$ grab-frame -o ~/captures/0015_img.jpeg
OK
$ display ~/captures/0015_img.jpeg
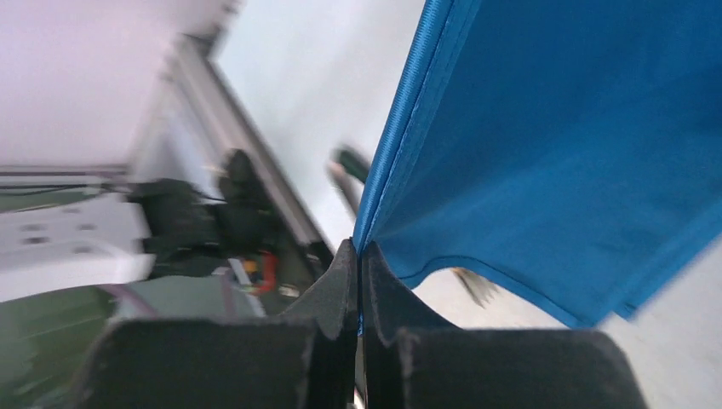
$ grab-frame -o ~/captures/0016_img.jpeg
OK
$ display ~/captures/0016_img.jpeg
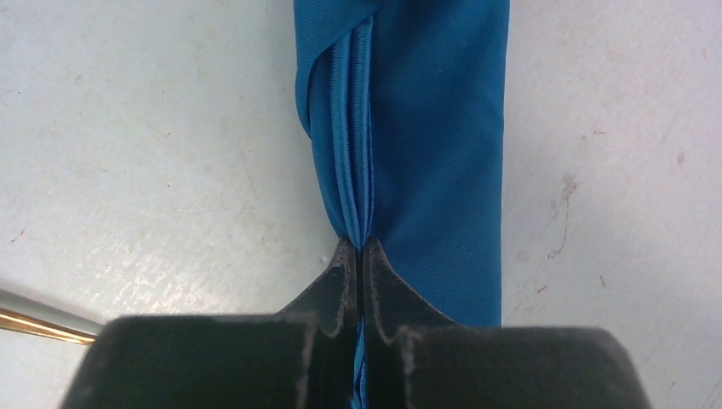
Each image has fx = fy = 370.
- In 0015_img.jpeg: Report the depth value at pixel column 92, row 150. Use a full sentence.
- The estimated depth of pixel column 92, row 150 from the camera is 59.6 centimetres.
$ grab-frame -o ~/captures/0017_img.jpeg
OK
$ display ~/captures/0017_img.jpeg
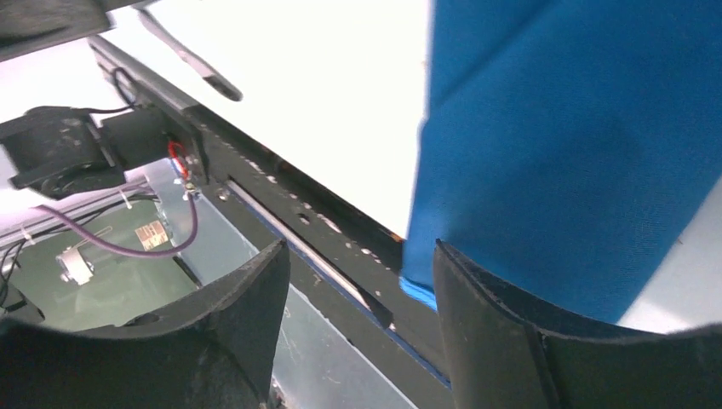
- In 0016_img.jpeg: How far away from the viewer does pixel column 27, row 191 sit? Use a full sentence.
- From where the picture was taken, pixel column 27, row 191 is about 12.4 centimetres away.
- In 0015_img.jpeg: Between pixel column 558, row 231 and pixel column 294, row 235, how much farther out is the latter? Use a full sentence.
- From the viewpoint, pixel column 294, row 235 is farther than pixel column 558, row 231 by approximately 16.6 centimetres.
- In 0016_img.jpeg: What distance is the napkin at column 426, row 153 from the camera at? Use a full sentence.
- From the lens, the napkin at column 426, row 153 is about 15.2 centimetres away.
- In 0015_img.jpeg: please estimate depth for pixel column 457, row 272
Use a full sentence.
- By my estimate, pixel column 457, row 272 is 30.2 centimetres from the camera.
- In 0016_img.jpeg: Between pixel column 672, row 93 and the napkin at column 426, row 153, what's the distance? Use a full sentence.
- The real-world distance between pixel column 672, row 93 and the napkin at column 426, row 153 is approximately 14.0 centimetres.
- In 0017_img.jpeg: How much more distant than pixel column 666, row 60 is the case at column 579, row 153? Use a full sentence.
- With pixel column 666, row 60 set to zero depth, the case at column 579, row 153 sits at 2.2 centimetres.
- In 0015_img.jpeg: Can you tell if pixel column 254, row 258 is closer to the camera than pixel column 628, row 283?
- no
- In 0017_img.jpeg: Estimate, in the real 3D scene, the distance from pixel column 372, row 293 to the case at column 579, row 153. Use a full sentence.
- The 3D distance between pixel column 372, row 293 and the case at column 579, row 153 comes to 17.9 centimetres.
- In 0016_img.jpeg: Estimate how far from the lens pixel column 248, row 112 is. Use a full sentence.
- From where the picture was taken, pixel column 248, row 112 is about 13.8 centimetres away.
